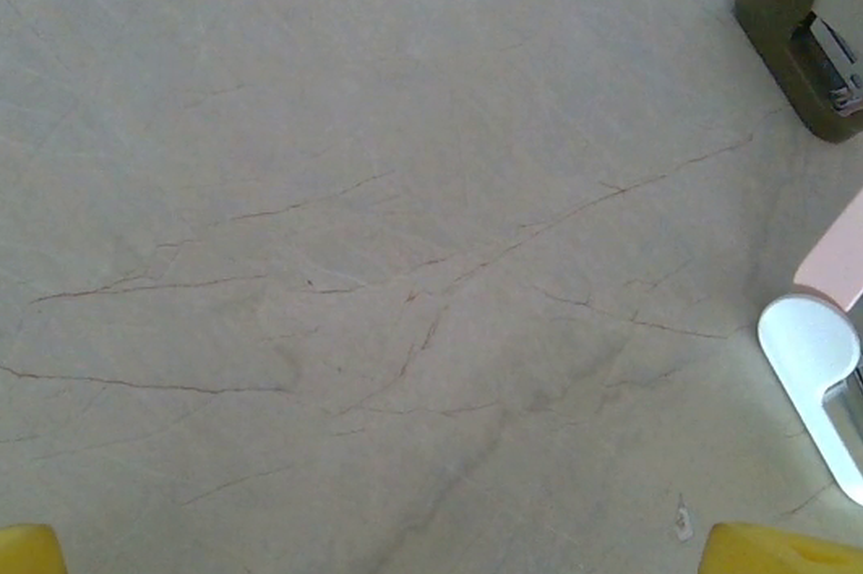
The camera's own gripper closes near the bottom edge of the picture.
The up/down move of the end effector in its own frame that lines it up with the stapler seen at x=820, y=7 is 2.9 inches up.
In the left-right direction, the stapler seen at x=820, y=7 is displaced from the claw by 5.6 inches to the right.
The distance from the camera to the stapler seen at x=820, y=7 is 7.9 inches.
